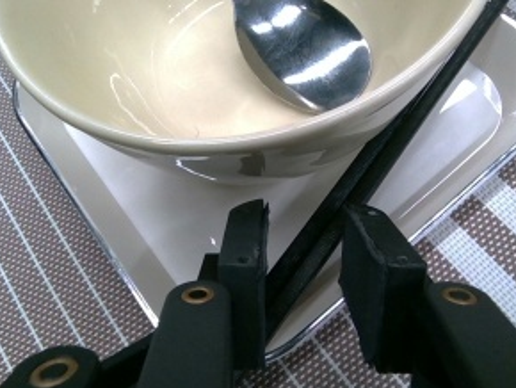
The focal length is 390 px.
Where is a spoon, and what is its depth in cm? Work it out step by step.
Position in the image: (303, 45)
Edges: (244, 56), (369, 56)
Span in the image = 369 - 244 = 125 px
Physical span ≈ 4.1 cm
Distance from the camera = focal length * physical span / span in the image = 390 * 4.1 / 125 = 12.8 cm
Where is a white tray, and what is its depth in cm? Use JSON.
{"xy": [153, 209], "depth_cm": 14.3}
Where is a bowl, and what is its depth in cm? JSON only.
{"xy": [130, 66], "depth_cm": 13.2}
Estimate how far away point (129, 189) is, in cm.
14.6
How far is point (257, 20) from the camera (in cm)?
12.5
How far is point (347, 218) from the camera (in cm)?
9.3
